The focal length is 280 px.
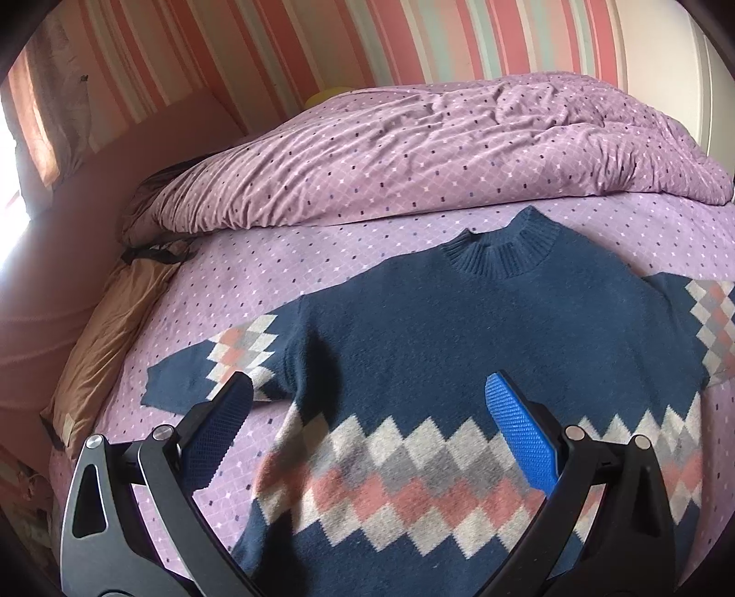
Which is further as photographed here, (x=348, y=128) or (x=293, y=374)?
(x=348, y=128)

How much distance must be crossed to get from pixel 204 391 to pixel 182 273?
460 mm

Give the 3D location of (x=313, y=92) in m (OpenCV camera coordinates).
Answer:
(-0.276, -1.036, 1.168)

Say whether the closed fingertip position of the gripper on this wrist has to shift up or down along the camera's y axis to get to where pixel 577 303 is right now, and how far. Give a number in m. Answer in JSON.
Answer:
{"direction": "up", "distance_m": 0.025}

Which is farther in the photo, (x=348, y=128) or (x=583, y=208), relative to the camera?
(x=348, y=128)

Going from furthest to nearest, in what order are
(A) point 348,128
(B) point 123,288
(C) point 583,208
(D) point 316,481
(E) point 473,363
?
(B) point 123,288 → (A) point 348,128 → (C) point 583,208 → (E) point 473,363 → (D) point 316,481

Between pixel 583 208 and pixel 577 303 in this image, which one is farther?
pixel 583 208

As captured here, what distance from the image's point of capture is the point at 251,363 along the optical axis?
15.11 inches

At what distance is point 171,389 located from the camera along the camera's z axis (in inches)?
16.09

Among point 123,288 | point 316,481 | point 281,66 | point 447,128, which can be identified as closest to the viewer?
point 316,481

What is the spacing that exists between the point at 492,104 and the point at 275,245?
0.596m

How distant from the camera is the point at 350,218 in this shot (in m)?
0.559

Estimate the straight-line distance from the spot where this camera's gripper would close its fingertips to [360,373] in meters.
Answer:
0.208

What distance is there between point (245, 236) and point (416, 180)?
0.466 meters

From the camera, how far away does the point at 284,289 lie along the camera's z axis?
1.611 ft

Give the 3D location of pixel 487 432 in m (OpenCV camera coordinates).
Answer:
(0.119, 0.136, 0.239)

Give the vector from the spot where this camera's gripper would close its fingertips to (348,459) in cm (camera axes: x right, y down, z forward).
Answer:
(-1.9, 13.7, 13.1)

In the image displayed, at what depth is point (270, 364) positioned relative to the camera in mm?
348

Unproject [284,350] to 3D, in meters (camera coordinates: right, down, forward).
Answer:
(-0.109, 0.072, 0.359)

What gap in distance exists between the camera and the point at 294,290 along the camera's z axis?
483 millimetres

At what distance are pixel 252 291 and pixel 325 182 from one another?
0.835 ft

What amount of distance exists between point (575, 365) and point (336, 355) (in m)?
0.289

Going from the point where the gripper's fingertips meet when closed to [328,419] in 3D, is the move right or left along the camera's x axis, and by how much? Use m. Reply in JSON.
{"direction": "left", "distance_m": 0.044}

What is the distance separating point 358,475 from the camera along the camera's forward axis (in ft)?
0.811

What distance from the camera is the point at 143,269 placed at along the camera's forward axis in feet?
2.283

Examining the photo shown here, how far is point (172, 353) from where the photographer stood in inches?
19.15

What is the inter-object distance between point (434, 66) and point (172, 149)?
1.277m
